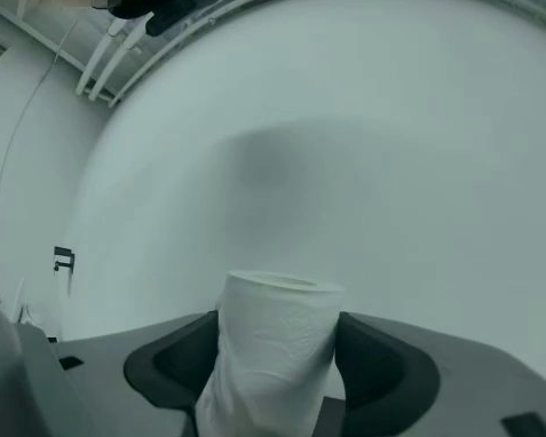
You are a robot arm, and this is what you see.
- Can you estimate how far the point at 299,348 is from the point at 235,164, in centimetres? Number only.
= 20.8
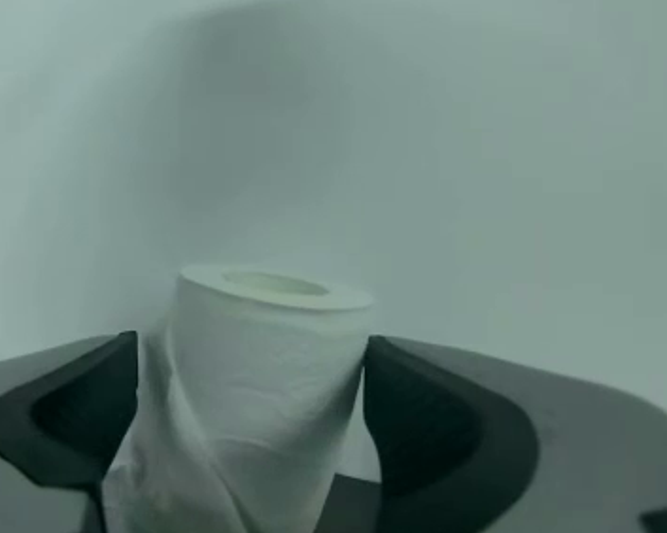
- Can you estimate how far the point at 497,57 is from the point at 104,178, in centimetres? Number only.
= 27.7
